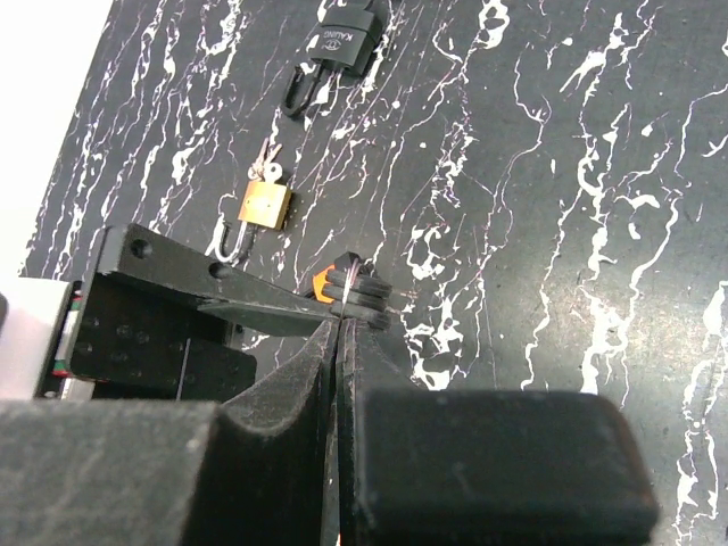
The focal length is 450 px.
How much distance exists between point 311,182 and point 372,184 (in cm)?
6.3

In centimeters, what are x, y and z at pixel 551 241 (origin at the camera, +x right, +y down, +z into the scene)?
(12.7, -2.4, 30.3)

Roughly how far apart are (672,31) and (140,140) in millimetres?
534

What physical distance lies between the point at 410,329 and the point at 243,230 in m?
0.20

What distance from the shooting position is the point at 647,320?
0.27 metres

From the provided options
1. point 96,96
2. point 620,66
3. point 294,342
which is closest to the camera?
point 620,66

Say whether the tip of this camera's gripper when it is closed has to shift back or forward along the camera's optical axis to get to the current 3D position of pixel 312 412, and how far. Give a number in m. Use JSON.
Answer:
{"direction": "back", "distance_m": 0.066}

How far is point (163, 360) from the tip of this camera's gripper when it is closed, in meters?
0.09

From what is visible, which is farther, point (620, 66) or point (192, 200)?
point (192, 200)

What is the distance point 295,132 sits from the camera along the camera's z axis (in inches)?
16.77

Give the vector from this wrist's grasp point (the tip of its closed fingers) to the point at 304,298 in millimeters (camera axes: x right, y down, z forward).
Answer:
(-19, -7, 54)

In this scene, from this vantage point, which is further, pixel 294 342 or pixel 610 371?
pixel 294 342

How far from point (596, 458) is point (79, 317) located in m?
0.18

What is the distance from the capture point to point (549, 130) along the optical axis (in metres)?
0.32

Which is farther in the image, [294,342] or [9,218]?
[9,218]

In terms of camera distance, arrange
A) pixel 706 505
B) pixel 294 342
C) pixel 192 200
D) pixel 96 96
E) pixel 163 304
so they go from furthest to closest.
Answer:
pixel 96 96 → pixel 192 200 → pixel 294 342 → pixel 706 505 → pixel 163 304

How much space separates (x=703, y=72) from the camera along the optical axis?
0.28 metres

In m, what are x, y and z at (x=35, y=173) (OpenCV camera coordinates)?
(-0.461, -0.145, 0.619)

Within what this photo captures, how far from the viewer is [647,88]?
293 mm

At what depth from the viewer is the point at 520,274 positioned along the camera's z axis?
30.9 centimetres

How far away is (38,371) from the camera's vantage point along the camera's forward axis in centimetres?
15.7

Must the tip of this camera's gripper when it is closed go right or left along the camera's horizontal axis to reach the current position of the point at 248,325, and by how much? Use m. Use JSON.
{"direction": "left", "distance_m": 0.048}

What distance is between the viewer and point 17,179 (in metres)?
0.60

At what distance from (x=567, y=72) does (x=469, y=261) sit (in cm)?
15.3

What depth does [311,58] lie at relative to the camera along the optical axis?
0.43 m

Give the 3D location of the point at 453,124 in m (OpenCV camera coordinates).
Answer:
(0.070, -0.121, 0.352)

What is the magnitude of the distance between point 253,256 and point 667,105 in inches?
13.49
